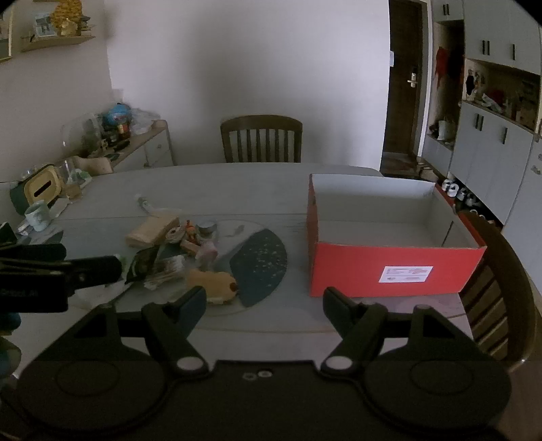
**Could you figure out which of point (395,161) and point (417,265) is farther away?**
It's point (395,161).

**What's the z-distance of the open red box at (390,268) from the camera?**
Roughly 31.4 cm from the viewpoint.

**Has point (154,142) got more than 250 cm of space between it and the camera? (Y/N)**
N

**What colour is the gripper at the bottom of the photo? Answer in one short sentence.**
The gripper is black.

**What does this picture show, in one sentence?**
A robot's black gripper is in front of a table in a kitchen, with an open red box on the right and a pile of small items on the left.

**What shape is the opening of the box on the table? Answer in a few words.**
Roughly rectangular

